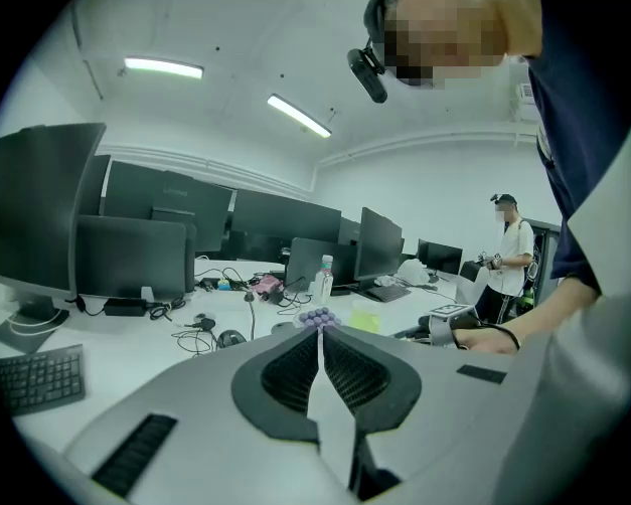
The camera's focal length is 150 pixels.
Operator: Which is the closer of the two, the purple grapes or the spot at pixel (439, 193)? Answer 'None' if you can't see it.
Robot: the purple grapes
Operator: The spot at pixel (413, 154) — depth in m?
Robot: 2.10 meters
Operator: Estimate the camera's range to the spot at pixel (312, 177). Use m.
Robot: 3.53 meters
